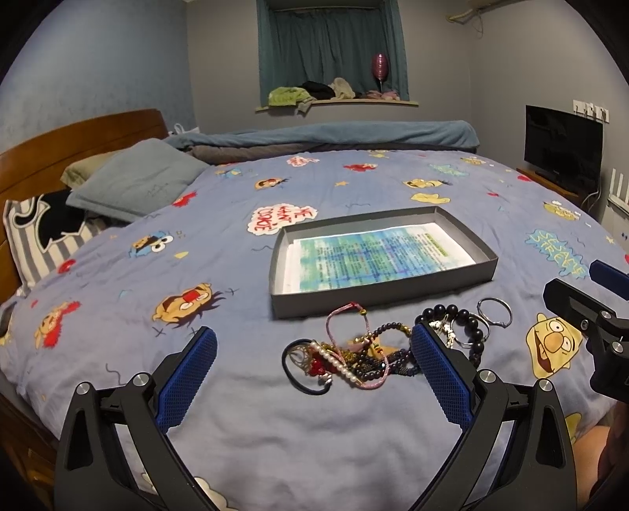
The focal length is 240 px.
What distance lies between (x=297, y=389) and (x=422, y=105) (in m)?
2.64

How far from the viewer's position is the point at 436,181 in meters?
0.65

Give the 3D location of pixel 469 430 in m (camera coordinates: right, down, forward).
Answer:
(0.042, 0.046, 0.043)

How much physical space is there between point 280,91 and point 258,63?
38.5 cm

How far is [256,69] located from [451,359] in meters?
2.58

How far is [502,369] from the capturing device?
168mm

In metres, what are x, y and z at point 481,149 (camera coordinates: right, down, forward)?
(1.687, -1.109, 1.835)

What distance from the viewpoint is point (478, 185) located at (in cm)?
60.8

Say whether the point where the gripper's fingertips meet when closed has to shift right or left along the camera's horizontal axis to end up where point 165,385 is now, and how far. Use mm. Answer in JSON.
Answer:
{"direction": "left", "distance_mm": 50}

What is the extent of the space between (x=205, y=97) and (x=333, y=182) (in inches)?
84.65

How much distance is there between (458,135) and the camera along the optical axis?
104.9cm

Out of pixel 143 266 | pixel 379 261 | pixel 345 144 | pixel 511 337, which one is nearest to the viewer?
pixel 511 337

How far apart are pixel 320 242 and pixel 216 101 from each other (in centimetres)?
236.9

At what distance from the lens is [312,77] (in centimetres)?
223.2

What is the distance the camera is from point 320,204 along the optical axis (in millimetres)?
567

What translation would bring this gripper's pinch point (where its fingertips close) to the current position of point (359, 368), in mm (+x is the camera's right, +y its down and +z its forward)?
(43, 69, 81)

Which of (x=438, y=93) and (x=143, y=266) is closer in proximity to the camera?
(x=143, y=266)

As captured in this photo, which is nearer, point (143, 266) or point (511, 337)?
point (511, 337)

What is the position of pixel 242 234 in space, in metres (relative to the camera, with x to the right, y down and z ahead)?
(-0.144, -0.051, 0.472)

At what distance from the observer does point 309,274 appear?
34.2 centimetres

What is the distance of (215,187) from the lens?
0.78 metres

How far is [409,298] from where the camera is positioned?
0.881 ft

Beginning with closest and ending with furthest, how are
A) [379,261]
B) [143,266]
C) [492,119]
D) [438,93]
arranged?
[379,261] → [143,266] → [492,119] → [438,93]

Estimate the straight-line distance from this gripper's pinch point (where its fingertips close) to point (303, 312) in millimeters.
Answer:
139

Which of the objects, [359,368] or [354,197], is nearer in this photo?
[359,368]

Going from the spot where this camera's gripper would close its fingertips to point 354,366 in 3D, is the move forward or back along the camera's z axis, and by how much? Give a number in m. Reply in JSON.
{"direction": "forward", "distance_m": 0.084}

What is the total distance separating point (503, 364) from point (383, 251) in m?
0.24
